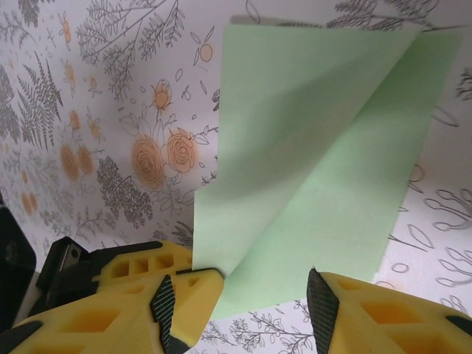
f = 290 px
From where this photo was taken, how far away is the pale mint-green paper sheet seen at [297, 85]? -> 13.0 centimeters or so.
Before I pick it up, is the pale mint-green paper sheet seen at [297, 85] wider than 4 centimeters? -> Yes.
